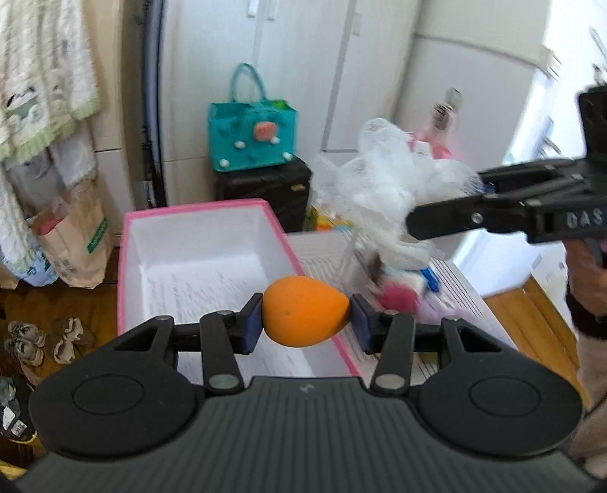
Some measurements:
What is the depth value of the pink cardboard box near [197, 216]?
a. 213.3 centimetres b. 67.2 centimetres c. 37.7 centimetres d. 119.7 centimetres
c.
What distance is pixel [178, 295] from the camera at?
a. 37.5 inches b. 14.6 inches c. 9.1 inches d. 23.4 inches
b.
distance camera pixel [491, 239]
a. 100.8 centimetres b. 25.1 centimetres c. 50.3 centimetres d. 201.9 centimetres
a.
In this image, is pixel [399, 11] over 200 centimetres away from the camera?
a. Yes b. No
b.
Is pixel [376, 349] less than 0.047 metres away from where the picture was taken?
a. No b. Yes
a.
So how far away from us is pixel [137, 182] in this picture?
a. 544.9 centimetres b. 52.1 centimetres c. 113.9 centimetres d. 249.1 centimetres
c.
